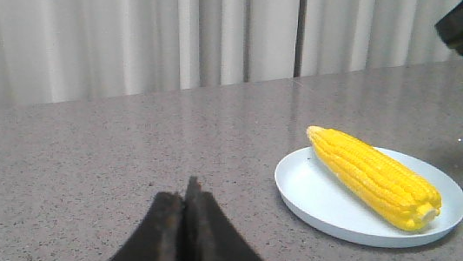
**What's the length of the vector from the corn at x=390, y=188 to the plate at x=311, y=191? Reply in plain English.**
Close to 8.5 cm.

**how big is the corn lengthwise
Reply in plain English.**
Maybe 16.8 cm.

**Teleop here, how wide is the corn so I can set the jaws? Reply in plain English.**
Looks like 5.3 cm.

